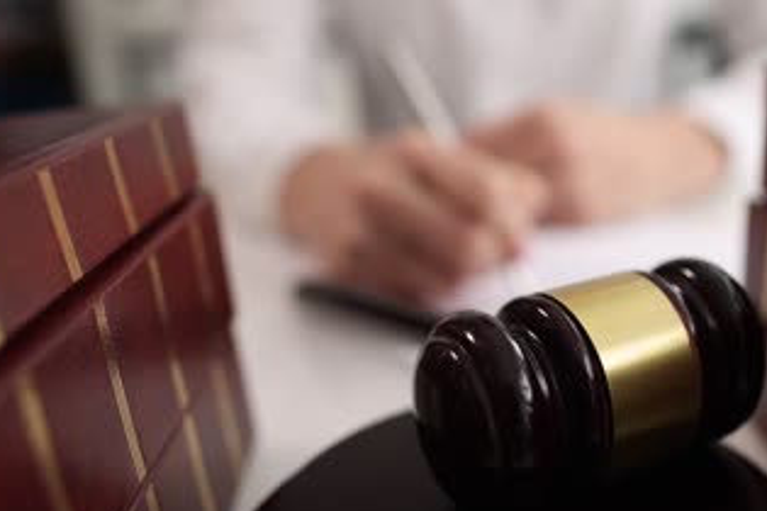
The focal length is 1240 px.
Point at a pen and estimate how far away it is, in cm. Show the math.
Pixel: (437, 125)
Edges: (393, 42), (524, 290)
Apparent size = √((524 - 393)² + (290 - 42)²) = 280 px
Actual size ≈ 13.6 cm
Distance from the camera = focal length · actual size / apparent size = 1240 · 13.6 / 280 = 60.2 cm
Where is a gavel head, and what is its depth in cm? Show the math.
Pixel: (585, 383)
Edges: (420, 436), (760, 327)
Apparent size = √((760 - 420)² + (436 - 327)²) = 357 px
Actual size ≈ 8.1 cm
Distance from the camera = focal length · actual size / apparent size = 1240 · 8.1 / 357 = 28.1 cm
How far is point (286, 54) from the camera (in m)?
0.694
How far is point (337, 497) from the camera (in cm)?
29.6
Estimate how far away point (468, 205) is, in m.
0.462
